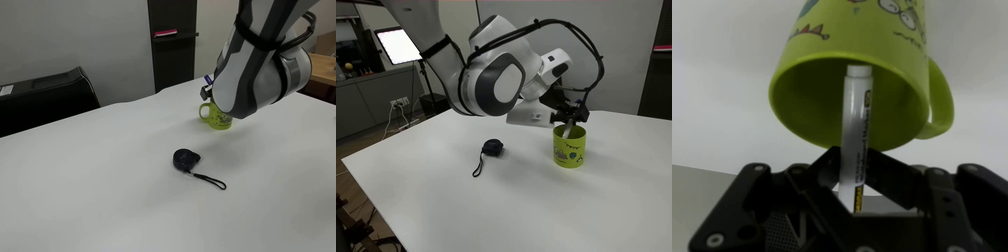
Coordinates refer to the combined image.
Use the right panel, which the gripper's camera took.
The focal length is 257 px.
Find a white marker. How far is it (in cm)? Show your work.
Position in the image: (856, 119)
Endpoints: (841, 138), (867, 139)
Span in the image = √((867 - 841)² + (139 - 138)²) = 26 px
Physical span ≈ 1.4 cm
Depth = focal length · physical span / span in the image = 257 · 1.4 / 26 = 13.8 cm
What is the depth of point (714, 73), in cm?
29.2
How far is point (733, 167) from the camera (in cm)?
53.8
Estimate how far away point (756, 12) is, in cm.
21.3
